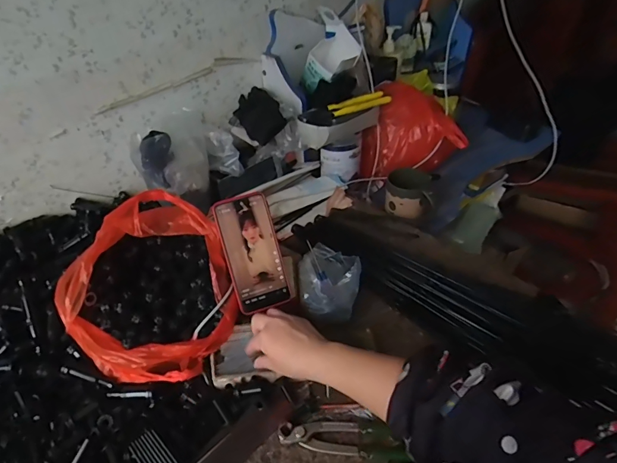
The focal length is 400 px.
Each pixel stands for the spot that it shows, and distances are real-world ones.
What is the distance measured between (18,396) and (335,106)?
75.6 cm

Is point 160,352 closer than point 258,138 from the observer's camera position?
Yes

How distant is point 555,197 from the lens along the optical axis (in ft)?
4.605

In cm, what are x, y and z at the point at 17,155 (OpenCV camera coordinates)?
(-49.2, -12.8, 62.4)

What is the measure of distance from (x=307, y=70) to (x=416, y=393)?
0.770 metres

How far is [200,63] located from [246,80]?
0.122 m

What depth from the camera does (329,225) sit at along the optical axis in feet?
2.384

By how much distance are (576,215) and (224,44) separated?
1.238 metres

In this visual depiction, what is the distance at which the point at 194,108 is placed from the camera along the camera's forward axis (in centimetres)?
82.4

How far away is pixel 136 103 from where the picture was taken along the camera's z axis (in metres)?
0.732

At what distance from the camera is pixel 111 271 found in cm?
55.6

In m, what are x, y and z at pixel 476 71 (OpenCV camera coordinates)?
(0.484, -0.468, 1.214)

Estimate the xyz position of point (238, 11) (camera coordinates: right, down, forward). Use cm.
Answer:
(-14.5, -45.0, 79.9)

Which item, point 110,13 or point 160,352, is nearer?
point 160,352

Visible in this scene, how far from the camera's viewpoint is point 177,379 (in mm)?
477

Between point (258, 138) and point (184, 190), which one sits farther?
point (258, 138)

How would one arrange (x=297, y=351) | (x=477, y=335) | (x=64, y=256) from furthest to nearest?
(x=64, y=256), (x=477, y=335), (x=297, y=351)

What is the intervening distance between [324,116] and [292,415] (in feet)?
1.952

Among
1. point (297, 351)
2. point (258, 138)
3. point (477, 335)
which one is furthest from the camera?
point (258, 138)

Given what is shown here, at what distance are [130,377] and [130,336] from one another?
0.175 feet

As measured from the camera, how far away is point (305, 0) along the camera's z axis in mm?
898

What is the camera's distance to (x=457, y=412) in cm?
34.3

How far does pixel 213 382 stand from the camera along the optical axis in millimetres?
509
